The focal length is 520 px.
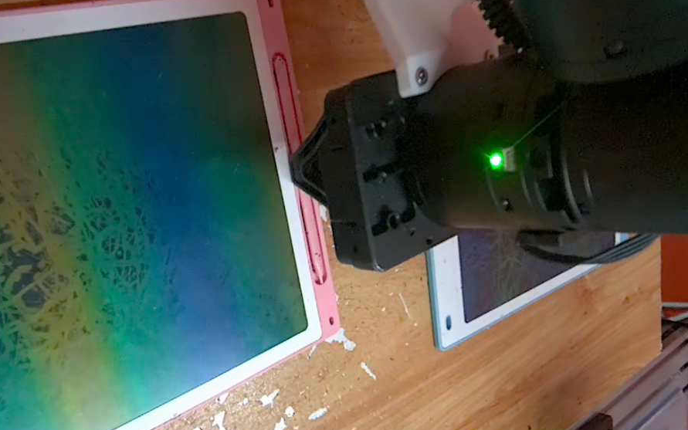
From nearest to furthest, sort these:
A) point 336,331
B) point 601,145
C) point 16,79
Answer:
point 601,145
point 16,79
point 336,331

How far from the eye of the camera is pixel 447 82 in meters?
0.22

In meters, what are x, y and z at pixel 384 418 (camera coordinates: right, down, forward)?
(0.026, 0.133, 0.361)

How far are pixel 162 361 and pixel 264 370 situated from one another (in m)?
0.06

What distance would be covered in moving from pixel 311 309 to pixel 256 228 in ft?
0.20

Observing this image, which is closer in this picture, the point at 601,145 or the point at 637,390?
the point at 601,145

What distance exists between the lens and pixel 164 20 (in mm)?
252

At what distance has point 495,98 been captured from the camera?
200 mm

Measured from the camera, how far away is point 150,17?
0.25m

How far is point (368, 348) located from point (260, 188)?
0.432 feet

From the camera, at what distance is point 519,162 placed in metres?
0.19

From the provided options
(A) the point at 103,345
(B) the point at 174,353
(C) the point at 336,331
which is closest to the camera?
(A) the point at 103,345

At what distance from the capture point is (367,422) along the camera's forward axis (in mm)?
349

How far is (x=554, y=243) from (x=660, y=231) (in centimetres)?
3.4

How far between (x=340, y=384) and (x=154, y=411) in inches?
5.16

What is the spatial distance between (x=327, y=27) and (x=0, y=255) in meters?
0.22

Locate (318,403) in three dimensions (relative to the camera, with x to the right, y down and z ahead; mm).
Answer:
(-17, 112, 320)

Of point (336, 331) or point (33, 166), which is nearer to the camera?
point (33, 166)

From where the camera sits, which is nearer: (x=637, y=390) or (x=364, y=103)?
(x=364, y=103)

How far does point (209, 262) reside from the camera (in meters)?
0.27

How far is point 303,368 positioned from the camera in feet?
1.02

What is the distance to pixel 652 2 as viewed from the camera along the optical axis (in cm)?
13.6

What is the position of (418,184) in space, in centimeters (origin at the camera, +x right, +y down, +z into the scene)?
(2.7, -1.0, 22.5)
